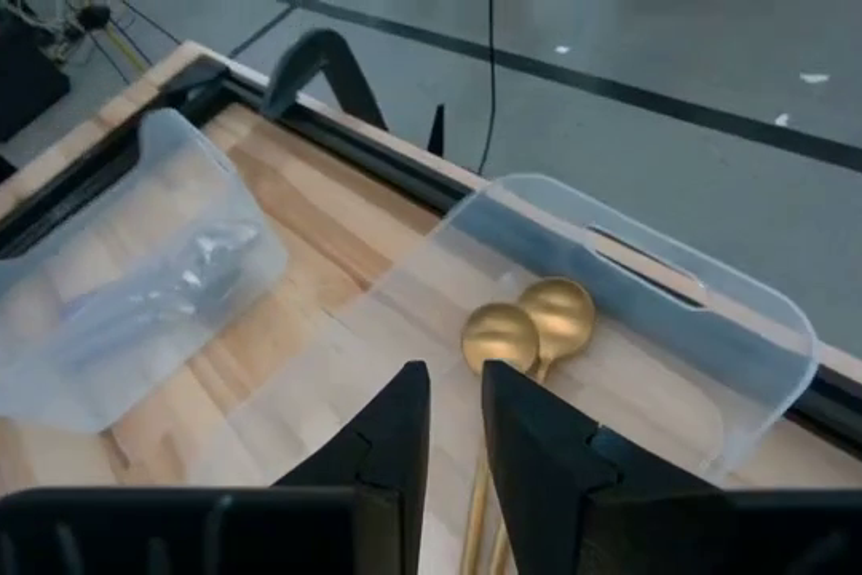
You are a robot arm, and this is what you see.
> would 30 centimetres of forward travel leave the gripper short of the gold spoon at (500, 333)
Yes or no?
no
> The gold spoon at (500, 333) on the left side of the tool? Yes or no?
no
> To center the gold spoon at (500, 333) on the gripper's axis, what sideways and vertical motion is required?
right: 3.1 centimetres; down: 5.2 centimetres
